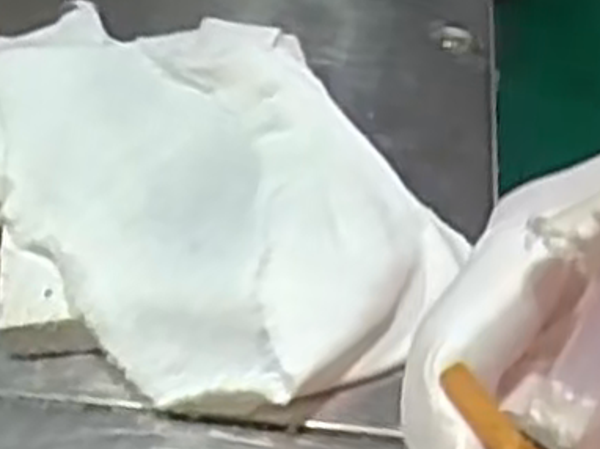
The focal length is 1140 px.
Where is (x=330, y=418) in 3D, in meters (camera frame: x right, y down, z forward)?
(0.010, 0.066, 0.388)

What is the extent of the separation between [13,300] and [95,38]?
0.169 meters

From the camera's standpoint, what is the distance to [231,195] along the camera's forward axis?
1.425 feet

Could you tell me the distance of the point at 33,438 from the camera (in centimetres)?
37.6

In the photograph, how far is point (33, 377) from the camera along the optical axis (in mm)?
394

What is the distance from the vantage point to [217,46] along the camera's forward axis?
48.4 cm

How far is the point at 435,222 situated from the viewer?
0.444 metres

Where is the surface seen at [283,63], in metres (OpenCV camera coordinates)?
(-0.007, -0.068, 0.482)

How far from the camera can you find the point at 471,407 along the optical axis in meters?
0.205

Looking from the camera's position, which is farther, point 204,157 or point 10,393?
point 204,157

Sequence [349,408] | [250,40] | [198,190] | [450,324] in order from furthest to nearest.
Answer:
[250,40], [198,190], [349,408], [450,324]

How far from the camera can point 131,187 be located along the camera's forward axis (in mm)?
437

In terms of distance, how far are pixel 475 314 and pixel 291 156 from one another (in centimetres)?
22.0

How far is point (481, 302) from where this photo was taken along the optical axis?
237 mm

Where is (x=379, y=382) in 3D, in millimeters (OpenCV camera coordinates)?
(27, 55, 395)

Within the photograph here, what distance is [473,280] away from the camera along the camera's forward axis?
0.800 feet

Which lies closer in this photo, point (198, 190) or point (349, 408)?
point (349, 408)

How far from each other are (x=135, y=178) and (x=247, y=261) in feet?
0.203

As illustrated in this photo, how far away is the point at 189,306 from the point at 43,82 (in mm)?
142

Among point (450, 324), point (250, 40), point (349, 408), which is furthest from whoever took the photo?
point (250, 40)

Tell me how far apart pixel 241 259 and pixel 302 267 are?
0.075 ft

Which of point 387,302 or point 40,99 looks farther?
point 40,99

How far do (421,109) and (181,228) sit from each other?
141 millimetres
